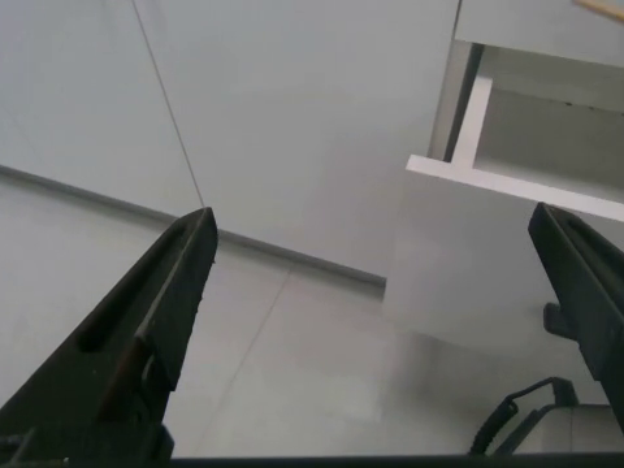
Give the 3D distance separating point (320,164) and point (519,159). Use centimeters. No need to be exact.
Estimated: 26 cm.
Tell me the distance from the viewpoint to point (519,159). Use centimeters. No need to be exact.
Around 54 cm.
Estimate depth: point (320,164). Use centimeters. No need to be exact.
Close to 61 cm.
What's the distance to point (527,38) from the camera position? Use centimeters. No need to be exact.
It's 39 cm away.
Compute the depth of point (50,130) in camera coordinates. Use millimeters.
Roughly 792 mm.
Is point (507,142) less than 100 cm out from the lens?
Yes.
